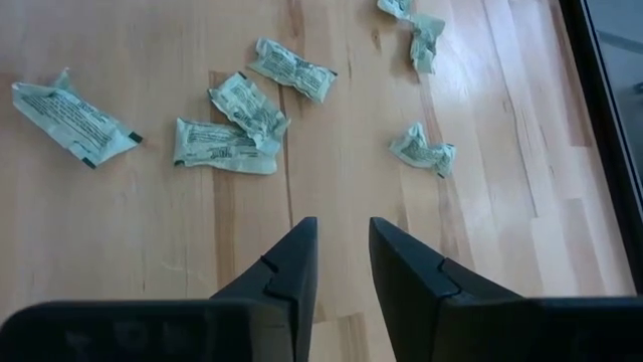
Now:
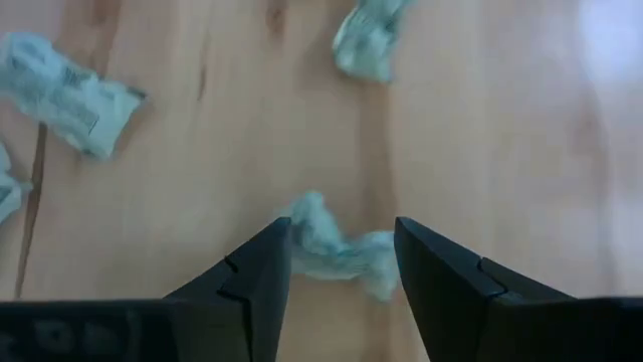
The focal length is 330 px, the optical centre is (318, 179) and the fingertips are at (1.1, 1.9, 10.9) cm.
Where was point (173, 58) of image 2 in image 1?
[334, 56]
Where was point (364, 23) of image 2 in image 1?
[420, 45]
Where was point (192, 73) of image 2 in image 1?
[344, 64]
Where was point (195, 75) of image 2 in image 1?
[346, 66]
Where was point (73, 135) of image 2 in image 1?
[307, 92]
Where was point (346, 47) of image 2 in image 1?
[414, 57]
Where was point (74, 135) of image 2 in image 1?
[308, 92]
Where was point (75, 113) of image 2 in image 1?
[309, 81]
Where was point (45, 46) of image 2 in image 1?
[284, 46]
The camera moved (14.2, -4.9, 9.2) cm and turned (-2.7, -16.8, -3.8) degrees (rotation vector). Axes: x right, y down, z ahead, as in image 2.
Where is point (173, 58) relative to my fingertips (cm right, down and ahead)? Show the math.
Same point in image 1: (334, 56)
Lens distortion: small
With the camera's turn undone = (334, 56) rotated by (2.7, 16.8, 3.8) degrees = (446, 34)
Disparity in x = 446 - 173 = 273 px
Pixels from centre = 446 - 318 = 128 px
Depth = (focal length × move right - pixels from centre × move ahead) / disparity = (330 × 14.2 - 128 × 9.2) / 273 = (4686 - 1177.6) / 273 = 3508.4 / 273 = 12.9 cm
Right of the camera = (x - centre x) × depth / focal length = (173 - 318) × 12.9 / 330 = -5.7 cm
Down from the camera = (y - centre y) × depth / focal length = (58 - 179) × 12.9 / 330 = -4.7 cm
From the fingertips = (right, down, depth) - fingertips = (-5.7, -4.7, 12.9) - (1.1, 1.9, 10.9) = (-6.8, -6.6, 2.0) cm
Would closing now pinch that exact spot? no
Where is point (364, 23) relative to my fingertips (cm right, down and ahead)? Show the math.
Same point in image 1: (420, 45)
Lens distortion: small
With the camera's turn undone = (420, 45) rotated by (2.7, 16.8, 3.8) degrees = (556, 15)
Disparity in x = 556 - 364 = 192 px
Pixels from centre = 556 - 318 = 238 px
Depth = (focal length × move right - pixels from centre × move ahead) / disparity = (330 × 14.2 - 238 × 9.2) / 192 = (4686 - 2189.6) / 192 = 2496.4 / 192 = 13.0 cm
Right of the camera = (x - centre x) × depth / focal length = (364 - 318) × 13.0 / 330 = 1.8 cm
Down from the camera = (y - centre y) × depth / focal length = (23 - 179) × 13.0 / 330 = -6.1 cm
From the fingertips = (right, down, depth) - fingertips = (1.8, -6.1, 13.0) - (1.1, 1.9, 10.9) = (0.7, -8.0, 2.1) cm
Would closing now pinch that exact spot? no
